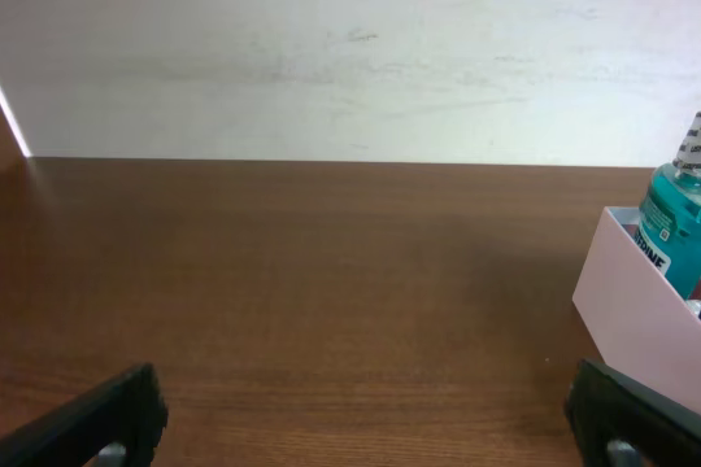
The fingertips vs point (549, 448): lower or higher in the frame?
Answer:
higher
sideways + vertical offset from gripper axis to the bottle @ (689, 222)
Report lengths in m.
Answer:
right: 0.183 / down: 0.026
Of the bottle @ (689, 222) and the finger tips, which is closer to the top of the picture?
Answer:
the bottle @ (689, 222)
